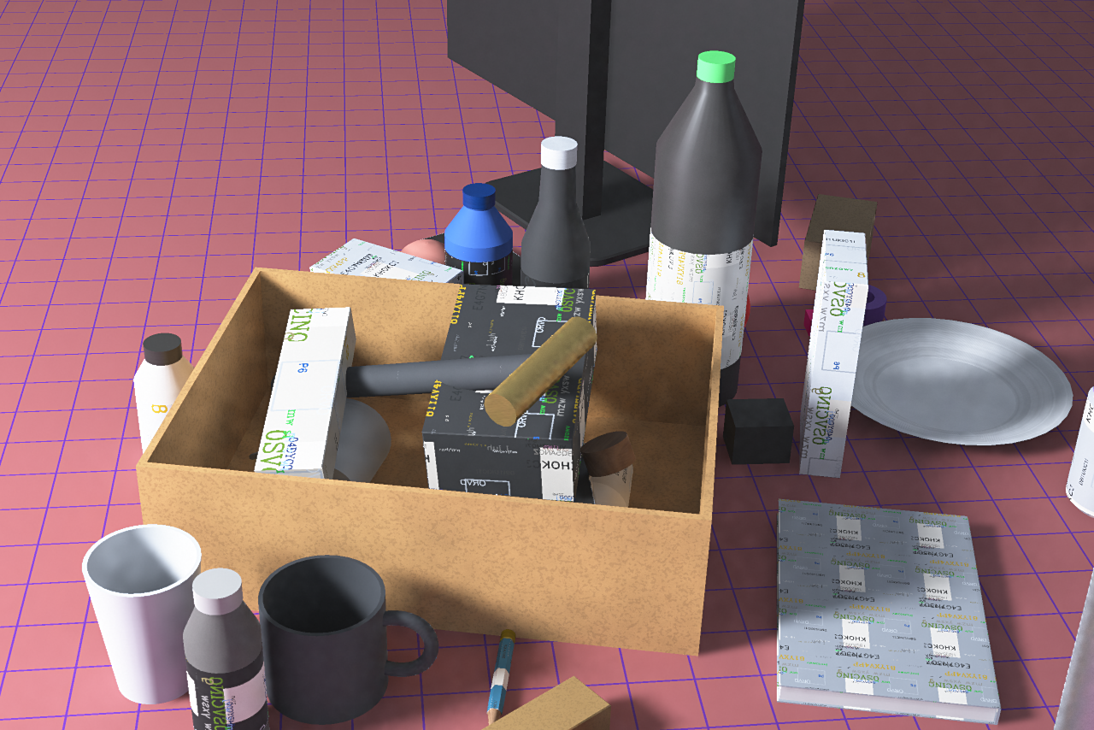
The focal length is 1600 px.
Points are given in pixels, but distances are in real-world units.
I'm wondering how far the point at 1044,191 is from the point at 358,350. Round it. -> Approx. 0.9 metres.
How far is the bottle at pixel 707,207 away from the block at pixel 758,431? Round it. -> Approx. 0.2 metres.
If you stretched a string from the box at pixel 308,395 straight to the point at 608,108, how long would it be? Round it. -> Approx. 0.6 metres.
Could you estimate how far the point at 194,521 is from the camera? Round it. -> Approx. 1.1 metres.
